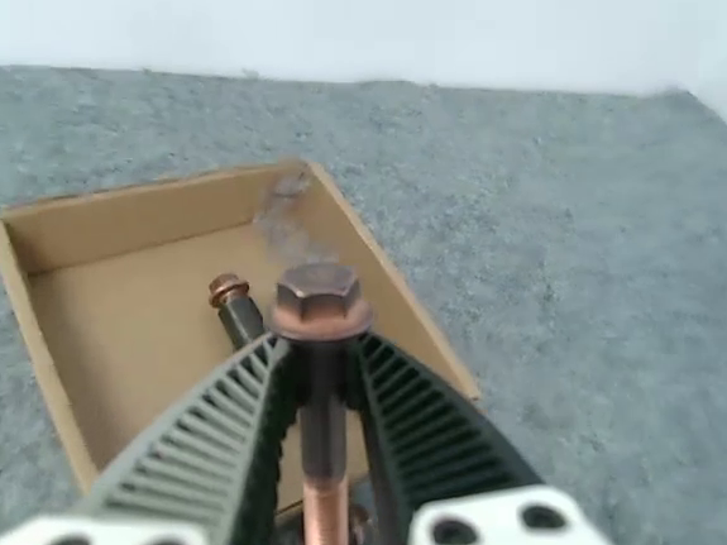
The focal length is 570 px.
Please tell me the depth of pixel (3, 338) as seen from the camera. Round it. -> ~10 inches
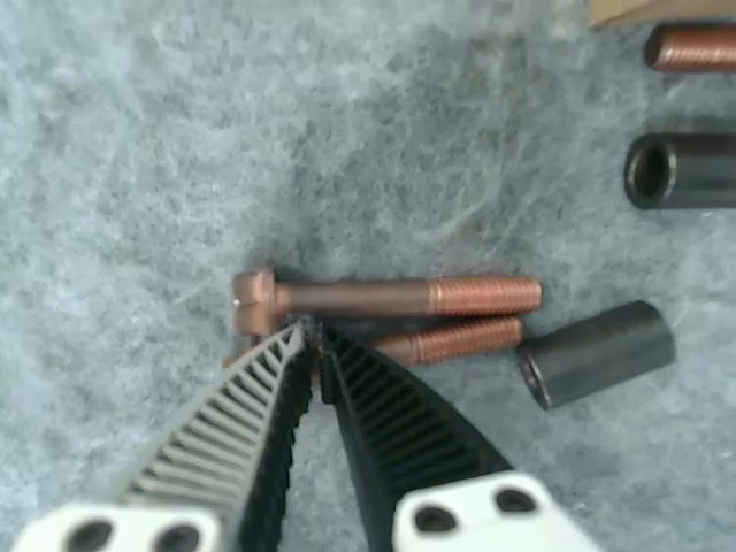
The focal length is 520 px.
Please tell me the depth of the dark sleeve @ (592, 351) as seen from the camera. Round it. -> ~5 inches
